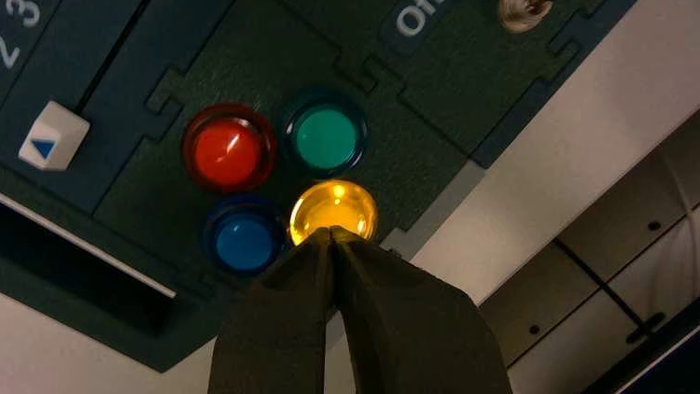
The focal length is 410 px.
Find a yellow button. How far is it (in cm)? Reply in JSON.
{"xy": [332, 212], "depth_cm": 14.8}
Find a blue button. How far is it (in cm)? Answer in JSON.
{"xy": [243, 240], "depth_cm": 14.3}
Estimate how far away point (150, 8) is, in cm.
13.1
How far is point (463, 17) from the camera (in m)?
0.139
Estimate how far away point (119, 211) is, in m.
0.151
